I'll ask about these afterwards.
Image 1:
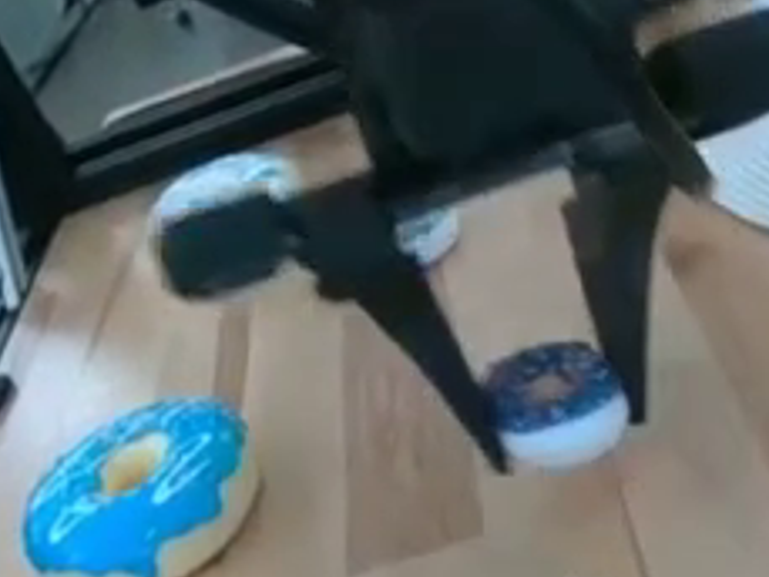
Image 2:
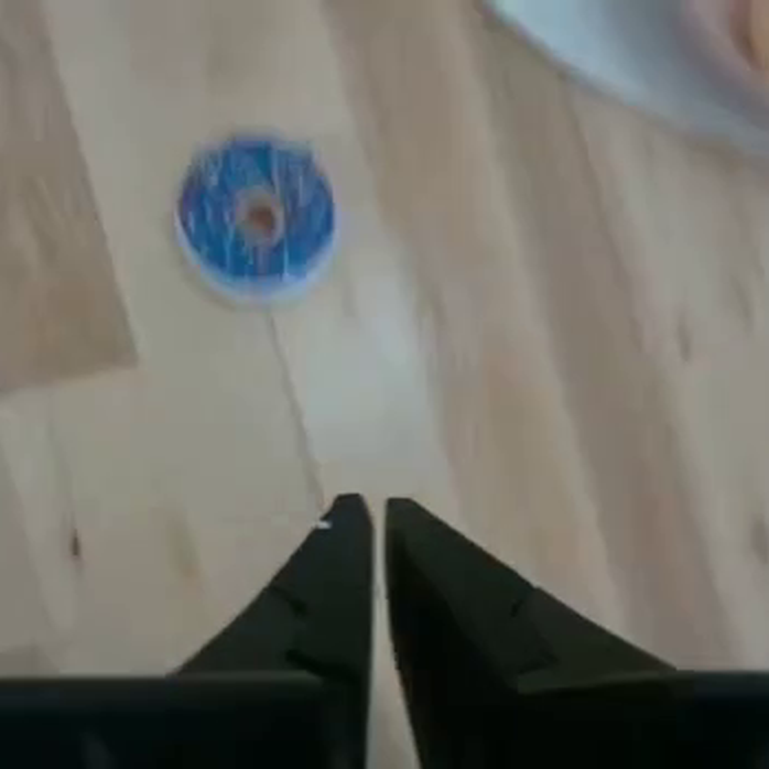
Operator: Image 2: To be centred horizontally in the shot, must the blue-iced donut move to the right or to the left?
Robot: Right.
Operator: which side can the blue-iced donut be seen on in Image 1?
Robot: Right.
